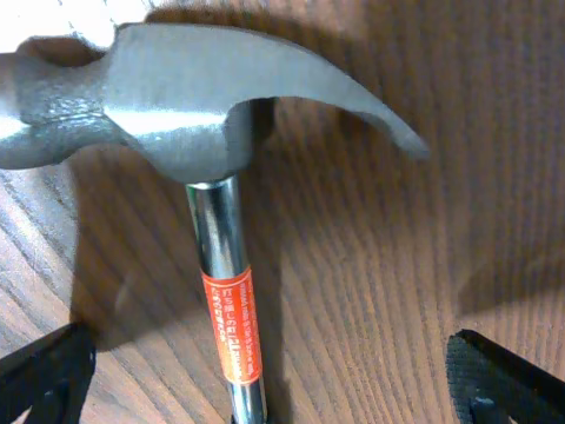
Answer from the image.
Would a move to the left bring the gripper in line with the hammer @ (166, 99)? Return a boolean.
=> true
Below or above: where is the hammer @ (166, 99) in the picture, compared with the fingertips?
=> above
